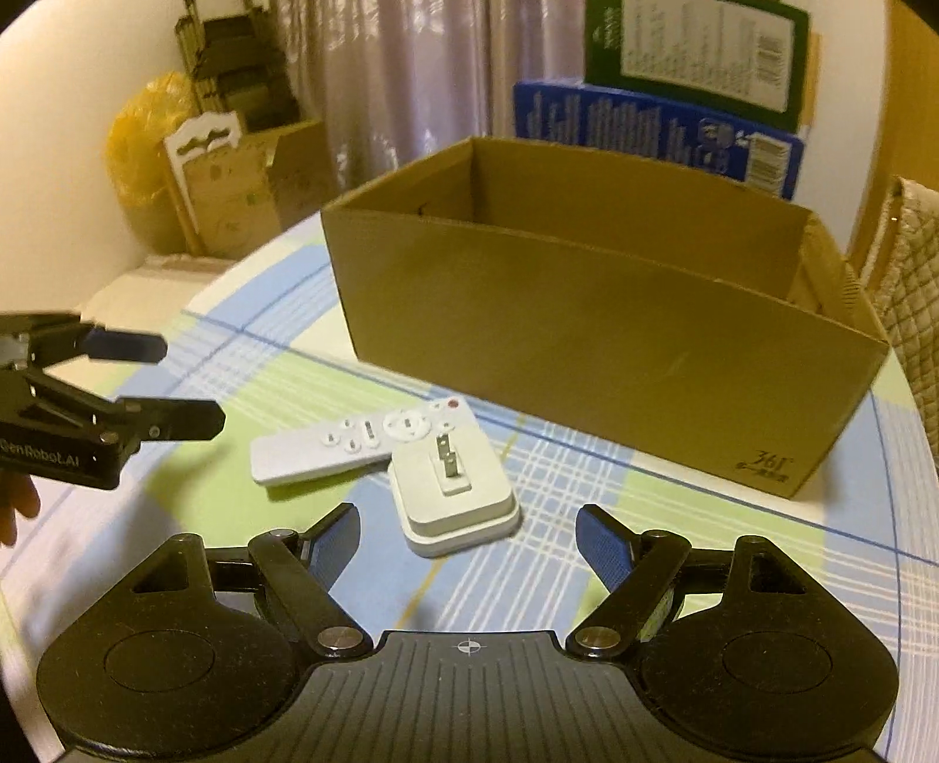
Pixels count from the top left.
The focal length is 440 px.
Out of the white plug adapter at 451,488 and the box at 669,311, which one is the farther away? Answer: The white plug adapter sits farther back.
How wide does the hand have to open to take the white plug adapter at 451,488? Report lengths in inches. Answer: That'd be about 2.3 in.
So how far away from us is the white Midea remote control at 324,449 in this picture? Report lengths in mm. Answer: Close to 257 mm.
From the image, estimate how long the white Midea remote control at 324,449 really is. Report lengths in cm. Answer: Estimated 14.6 cm.
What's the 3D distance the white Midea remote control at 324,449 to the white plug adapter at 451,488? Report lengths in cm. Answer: Close to 8.9 cm.
